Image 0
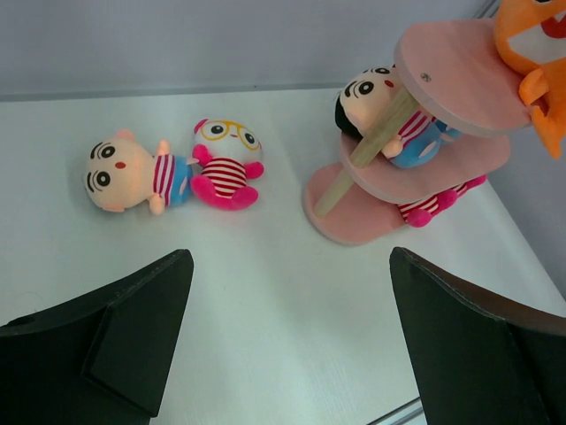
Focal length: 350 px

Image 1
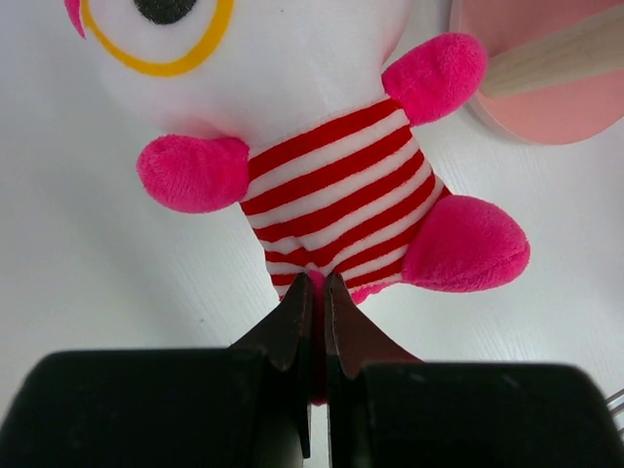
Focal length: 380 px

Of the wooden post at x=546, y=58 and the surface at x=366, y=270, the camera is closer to the surface at x=366, y=270.
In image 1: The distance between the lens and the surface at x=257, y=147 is 13.0 cm.
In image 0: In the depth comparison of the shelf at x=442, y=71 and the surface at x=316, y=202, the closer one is the shelf at x=442, y=71.
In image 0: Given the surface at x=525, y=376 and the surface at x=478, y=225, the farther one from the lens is the surface at x=478, y=225.
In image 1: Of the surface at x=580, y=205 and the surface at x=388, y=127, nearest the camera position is the surface at x=388, y=127.
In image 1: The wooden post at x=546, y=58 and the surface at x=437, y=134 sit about 10.5 cm from each other.
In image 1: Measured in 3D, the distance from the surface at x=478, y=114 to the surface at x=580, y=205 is 14.2 cm.
